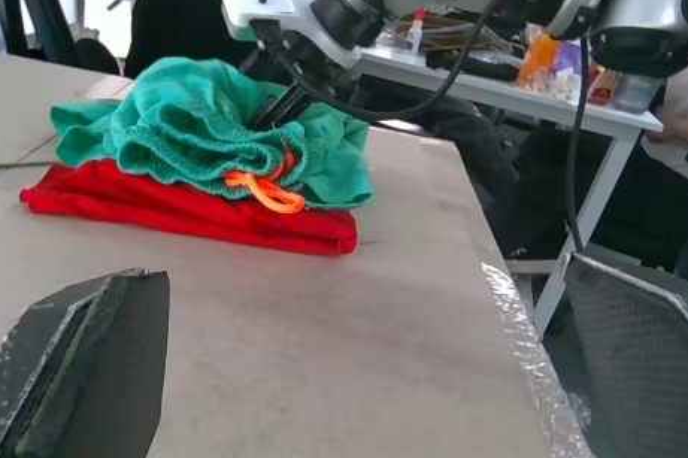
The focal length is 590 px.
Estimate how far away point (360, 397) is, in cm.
28.2
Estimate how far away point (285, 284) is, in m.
0.358
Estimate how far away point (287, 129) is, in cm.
40.3
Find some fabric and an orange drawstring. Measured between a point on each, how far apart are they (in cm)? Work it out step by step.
Fabric: pixel (93, 191), depth ≈ 39.7 cm
Orange drawstring: pixel (272, 196), depth ≈ 39.3 cm
Gap in the image plane ≈ 12.1 cm
Depth gap = 39.7 − 39.3 = 0.4 cm
Straight-line distance = √(gap in the image plane² + depth gap²) = √(12.1² + 0.4²) = 12.1 cm
